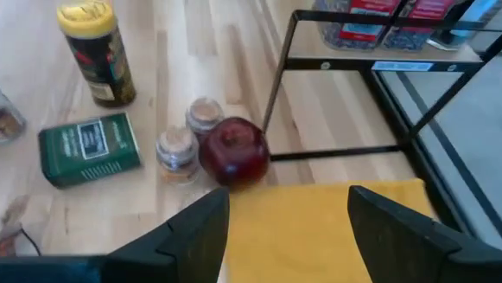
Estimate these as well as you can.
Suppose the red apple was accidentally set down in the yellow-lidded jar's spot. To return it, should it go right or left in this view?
Right.

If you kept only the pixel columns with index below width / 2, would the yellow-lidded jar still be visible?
Yes.

